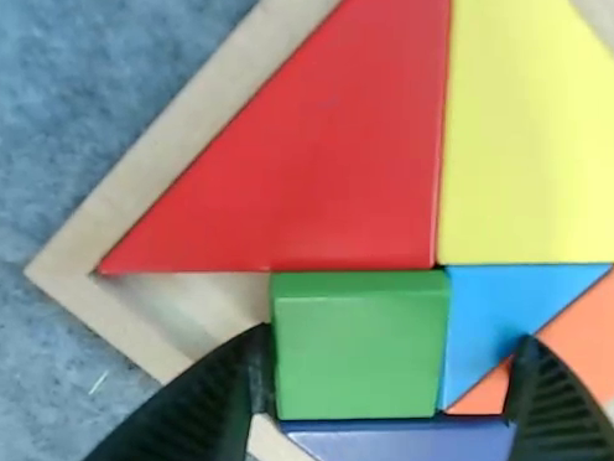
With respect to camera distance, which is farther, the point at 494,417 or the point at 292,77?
the point at 494,417

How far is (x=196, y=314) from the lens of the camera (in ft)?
0.402

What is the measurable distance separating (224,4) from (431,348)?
7.8 centimetres

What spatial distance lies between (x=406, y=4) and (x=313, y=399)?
79mm

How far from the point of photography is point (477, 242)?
10.9 cm

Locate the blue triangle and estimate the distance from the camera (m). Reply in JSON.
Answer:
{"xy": [510, 312], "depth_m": 0.115}

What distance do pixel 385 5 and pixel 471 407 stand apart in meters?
0.085

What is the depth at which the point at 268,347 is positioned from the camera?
11.3cm

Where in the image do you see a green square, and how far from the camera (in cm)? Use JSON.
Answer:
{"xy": [360, 345], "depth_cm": 11.3}

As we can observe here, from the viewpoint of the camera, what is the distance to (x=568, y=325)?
116 millimetres

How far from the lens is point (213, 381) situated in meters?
0.101

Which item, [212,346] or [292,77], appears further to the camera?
[212,346]

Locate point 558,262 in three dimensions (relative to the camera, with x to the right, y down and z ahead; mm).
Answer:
(51, 6, 111)

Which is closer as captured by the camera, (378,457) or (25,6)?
(25,6)

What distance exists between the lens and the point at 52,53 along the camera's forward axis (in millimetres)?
105

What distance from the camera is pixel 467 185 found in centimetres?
10.6

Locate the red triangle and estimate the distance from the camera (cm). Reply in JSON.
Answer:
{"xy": [323, 176], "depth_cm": 10.7}

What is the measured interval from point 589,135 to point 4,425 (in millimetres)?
140

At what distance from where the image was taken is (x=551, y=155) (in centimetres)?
10.3

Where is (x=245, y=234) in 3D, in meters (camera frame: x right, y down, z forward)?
(-0.012, 0.001, 0.111)

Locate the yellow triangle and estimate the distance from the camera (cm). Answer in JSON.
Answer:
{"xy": [546, 151], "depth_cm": 10.3}
